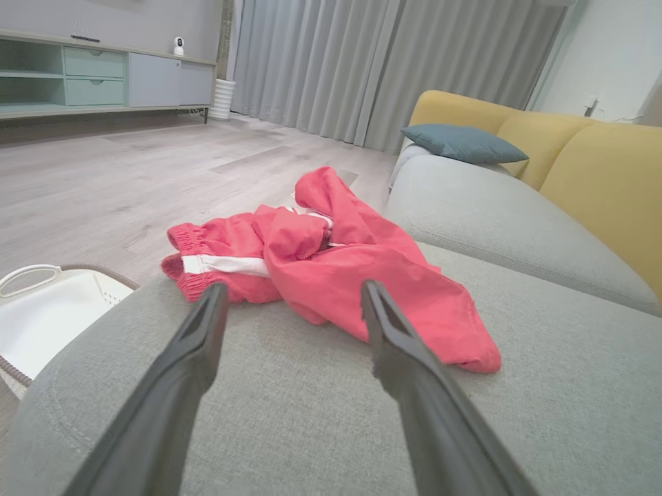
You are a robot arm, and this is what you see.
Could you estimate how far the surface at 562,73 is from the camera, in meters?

around 2.760 meters

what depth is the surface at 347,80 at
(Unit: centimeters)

around 368.3 centimeters

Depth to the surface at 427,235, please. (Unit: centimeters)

around 72.9 centimeters

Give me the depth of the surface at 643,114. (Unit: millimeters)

around 1625 millimeters

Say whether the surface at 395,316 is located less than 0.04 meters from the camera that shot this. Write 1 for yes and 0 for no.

0

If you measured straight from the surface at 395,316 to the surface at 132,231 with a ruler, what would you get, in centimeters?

around 119.4 centimeters

